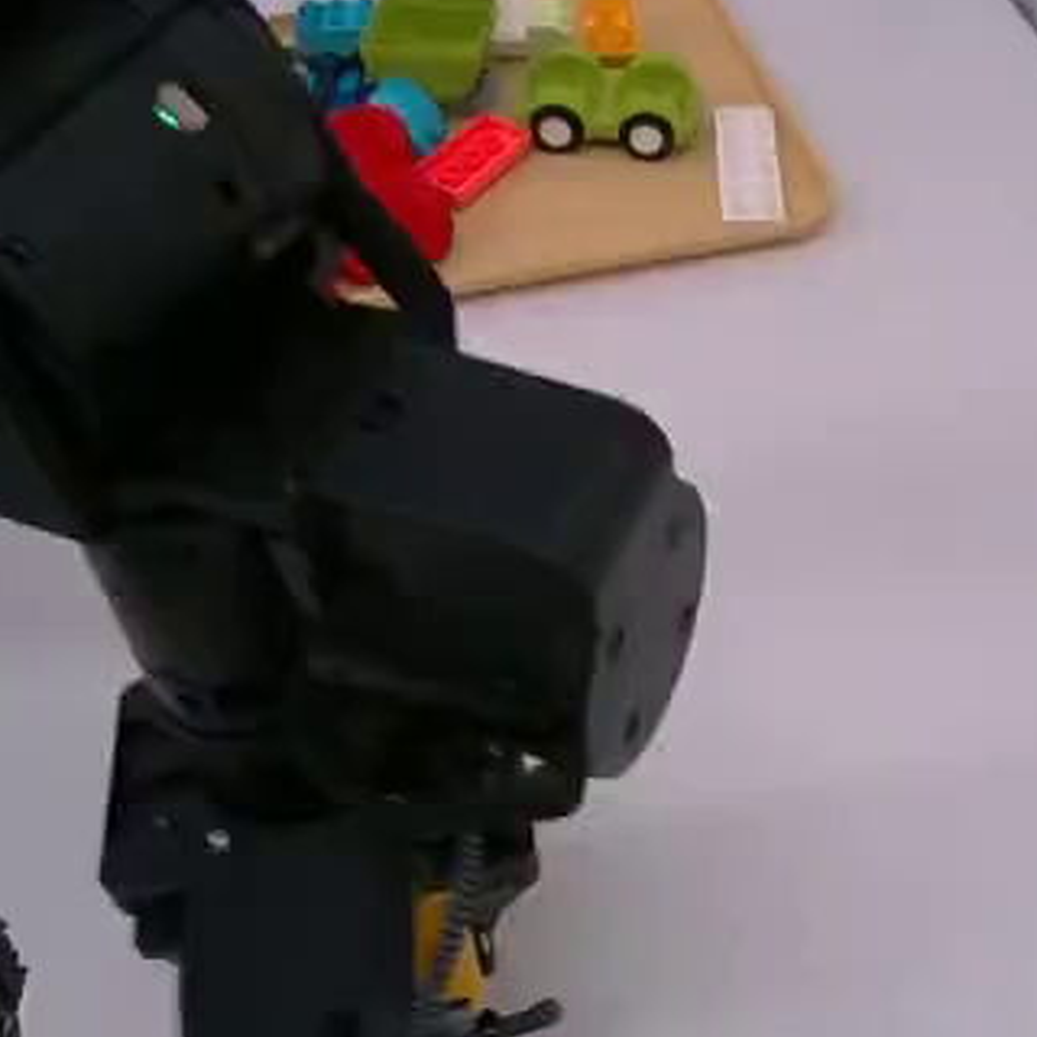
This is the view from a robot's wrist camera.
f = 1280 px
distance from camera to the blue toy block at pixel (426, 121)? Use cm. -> Around 65.9 cm
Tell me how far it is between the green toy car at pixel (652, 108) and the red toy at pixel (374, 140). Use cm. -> Around 14.4 cm
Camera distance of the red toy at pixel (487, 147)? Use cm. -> Around 65.8 cm
